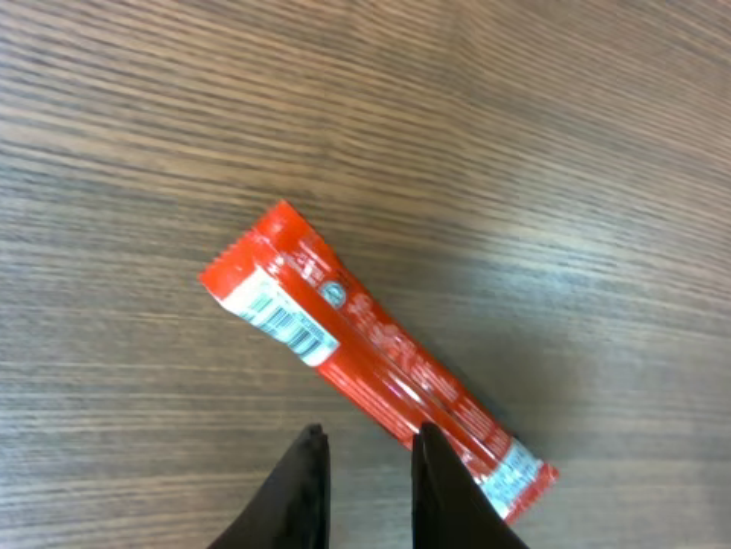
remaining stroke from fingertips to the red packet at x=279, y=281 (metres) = 0.05
